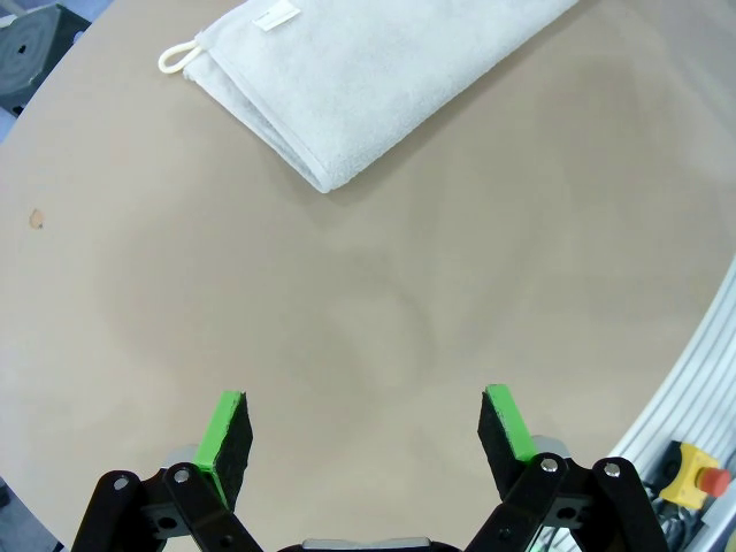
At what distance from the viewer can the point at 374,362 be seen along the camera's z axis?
0.926ft

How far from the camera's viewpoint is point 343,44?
0.274m

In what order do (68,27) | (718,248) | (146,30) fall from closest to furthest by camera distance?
(146,30) < (718,248) < (68,27)

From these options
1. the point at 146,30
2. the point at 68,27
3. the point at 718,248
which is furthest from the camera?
the point at 68,27

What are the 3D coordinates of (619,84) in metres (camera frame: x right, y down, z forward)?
(0.216, -0.170, 0.283)

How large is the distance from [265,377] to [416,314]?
0.373 ft

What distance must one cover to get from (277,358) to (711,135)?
44.3 cm

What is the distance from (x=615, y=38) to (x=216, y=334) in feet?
1.363

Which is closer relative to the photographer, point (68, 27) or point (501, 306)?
point (501, 306)

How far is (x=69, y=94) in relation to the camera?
26.8cm

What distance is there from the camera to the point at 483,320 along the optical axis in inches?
11.18

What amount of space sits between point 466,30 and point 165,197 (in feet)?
0.852

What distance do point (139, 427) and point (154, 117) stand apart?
23.7 cm

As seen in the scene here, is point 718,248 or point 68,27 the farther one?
point 68,27

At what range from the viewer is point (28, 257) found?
0.270 m

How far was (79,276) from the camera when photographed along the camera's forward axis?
0.273 m

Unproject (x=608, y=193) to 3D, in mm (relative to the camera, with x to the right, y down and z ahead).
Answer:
(190, -70, 285)

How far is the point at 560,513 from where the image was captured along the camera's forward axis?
0.090 metres

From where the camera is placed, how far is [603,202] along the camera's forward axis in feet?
0.934

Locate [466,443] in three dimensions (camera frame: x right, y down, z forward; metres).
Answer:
(0.073, 0.118, 0.286)

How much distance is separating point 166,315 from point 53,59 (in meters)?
0.962

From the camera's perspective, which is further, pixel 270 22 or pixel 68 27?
pixel 68 27

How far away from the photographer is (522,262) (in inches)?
11.17
